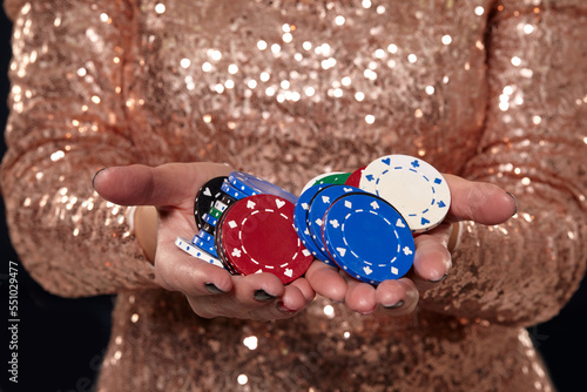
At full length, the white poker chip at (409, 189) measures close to 3.8 centimetres.
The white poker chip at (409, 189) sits 44.8 centimetres from the camera.
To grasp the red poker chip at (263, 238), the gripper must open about 4.0 centimetres.
